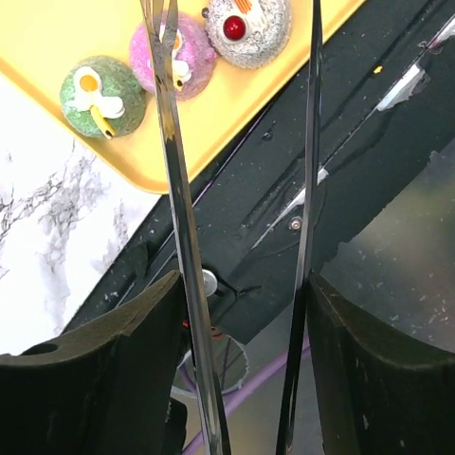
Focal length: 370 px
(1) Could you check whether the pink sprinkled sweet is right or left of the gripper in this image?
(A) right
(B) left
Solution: B
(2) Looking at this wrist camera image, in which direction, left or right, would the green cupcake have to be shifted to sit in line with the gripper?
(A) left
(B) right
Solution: B
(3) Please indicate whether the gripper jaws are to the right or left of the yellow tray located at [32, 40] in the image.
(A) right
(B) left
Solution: A
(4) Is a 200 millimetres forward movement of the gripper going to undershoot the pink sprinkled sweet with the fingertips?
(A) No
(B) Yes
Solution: A
